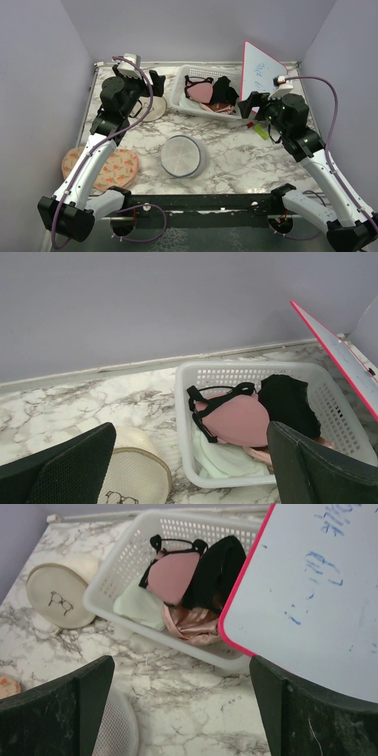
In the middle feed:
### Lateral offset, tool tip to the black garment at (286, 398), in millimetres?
right 177 mm

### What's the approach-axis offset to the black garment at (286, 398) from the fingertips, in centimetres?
24 cm

